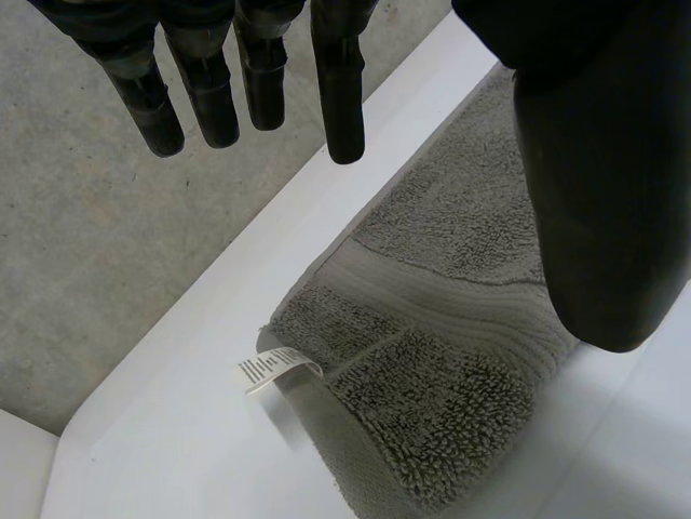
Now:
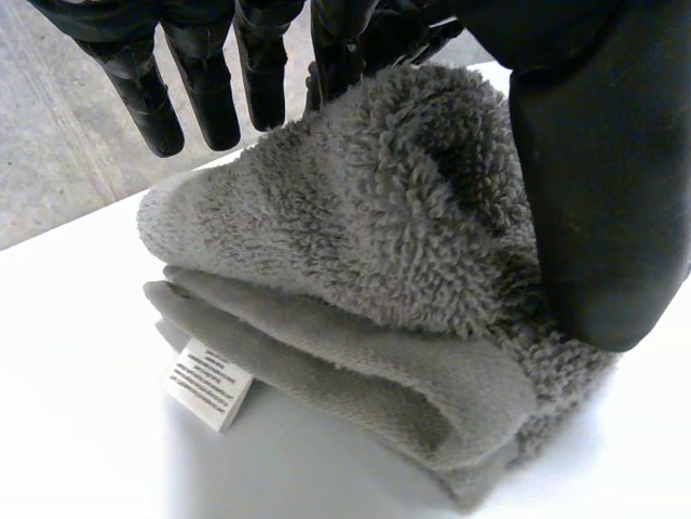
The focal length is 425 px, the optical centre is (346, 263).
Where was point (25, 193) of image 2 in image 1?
[274, 146]
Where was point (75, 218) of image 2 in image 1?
[310, 157]
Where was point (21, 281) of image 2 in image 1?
[312, 207]
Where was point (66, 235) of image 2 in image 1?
[315, 168]
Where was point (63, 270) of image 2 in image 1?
[339, 188]
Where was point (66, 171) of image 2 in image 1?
[294, 118]
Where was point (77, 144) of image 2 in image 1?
[294, 92]
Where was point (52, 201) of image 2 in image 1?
[292, 147]
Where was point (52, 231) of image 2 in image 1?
[300, 171]
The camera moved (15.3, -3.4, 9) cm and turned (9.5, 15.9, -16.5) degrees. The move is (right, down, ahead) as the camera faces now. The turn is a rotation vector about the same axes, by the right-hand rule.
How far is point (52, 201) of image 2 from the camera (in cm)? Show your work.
Match in image 1: (292, 147)
Lens distortion: small
Corrected for the turn = (292, 147) rotated by (-9.5, -15.9, 16.5) degrees = (198, 186)
Shift in x = 198 - 52 = 146 px
Pixels from centre = 198 - 346 = -148 px
Depth = (focal length × move right - pixels from centre × move ahead) / shift = (425 × 15.3 - (-148) × 9) / 146 = (6502.5 - (-1332)) / 146 = 7834.5 / 146 = 53.7 cm
